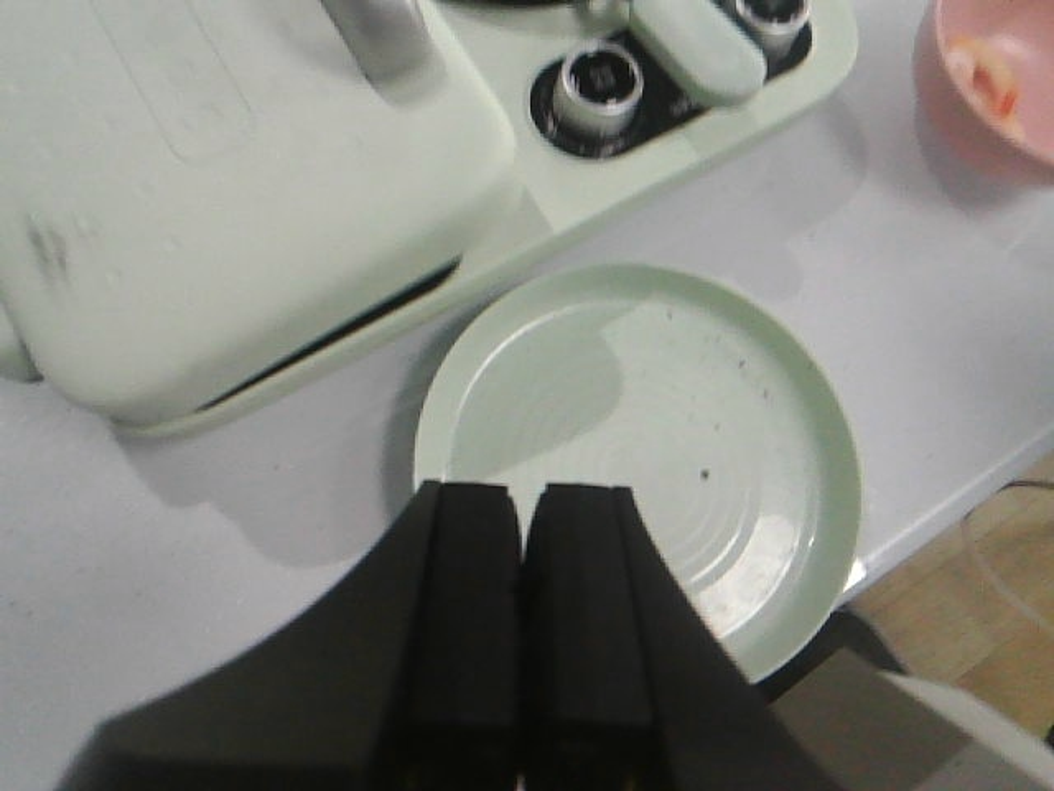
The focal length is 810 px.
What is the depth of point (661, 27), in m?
0.301
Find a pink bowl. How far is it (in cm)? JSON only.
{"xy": [1015, 28], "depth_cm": 41.6}
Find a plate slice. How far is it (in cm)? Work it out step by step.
Location: (616, 374)
Edges: (470, 326), (852, 550)
Apparent size = sqrt((852 - 470)**2 + (550 - 326)**2) = 443 px
Actual size ~ 18.2 cm
Distance from the camera = focal length * actual size / apparent size = 810 * 18.2 / 443 = 33.3 cm
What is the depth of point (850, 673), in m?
0.866
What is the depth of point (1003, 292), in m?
0.394
